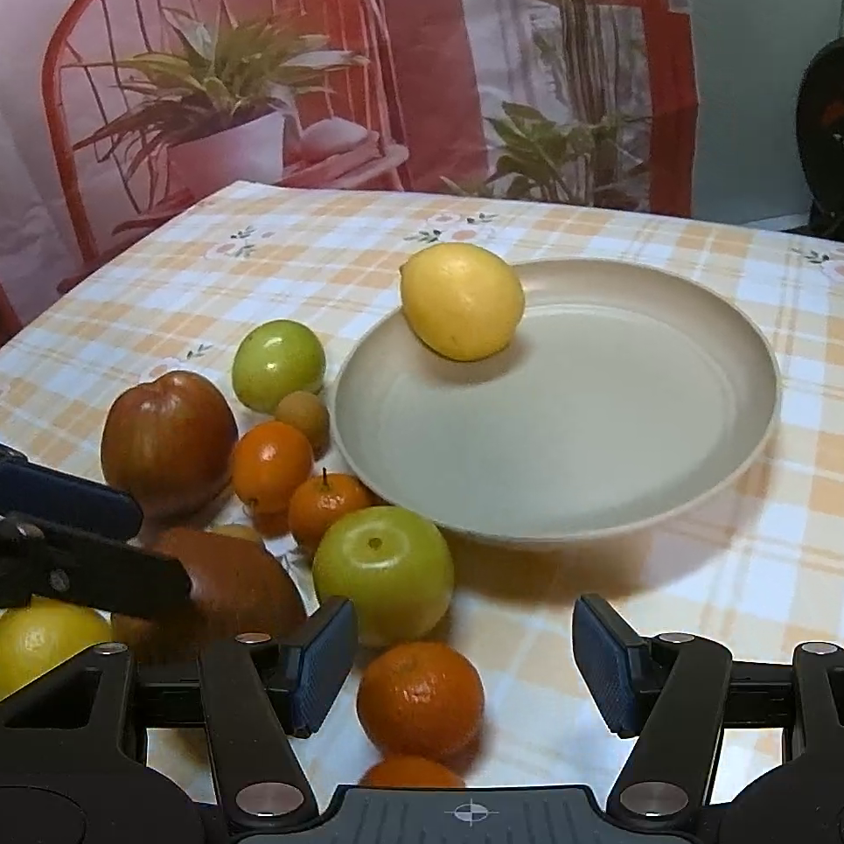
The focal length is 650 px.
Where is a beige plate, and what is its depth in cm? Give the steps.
Location: (631, 394)
Endpoints: (333, 416), (779, 387)
Span in pixels = sqrt((779 - 333)**2 + (416 - 387)**2) = 447 px
Physical span ~ 19.1 cm
Depth = focal length * physical span / span in pixels = 650 * 19.1 / 447 = 27.8 cm
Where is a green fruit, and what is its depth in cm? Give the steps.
Location: (384, 560)
Endpoints: (339, 520), (435, 625)
Span in pixels = sqrt((435 - 339)**2 + (625 - 520)**2) = 142 px
Physical span ~ 4.6 cm
Depth = focal length * physical span / span in pixels = 650 * 4.6 / 142 = 21.1 cm
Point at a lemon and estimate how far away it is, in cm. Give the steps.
Location: (461, 299)
Endpoints: (401, 302), (524, 302)
Span in pixels = 524 - 401 = 123 px
Physical span ~ 5.9 cm
Depth = focal length * physical span / span in pixels = 650 * 5.9 / 123 = 31.2 cm
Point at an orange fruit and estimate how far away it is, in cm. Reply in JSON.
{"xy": [422, 694], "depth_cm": 17.5}
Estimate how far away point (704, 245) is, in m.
0.40
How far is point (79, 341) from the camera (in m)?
0.44
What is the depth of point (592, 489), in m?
0.25
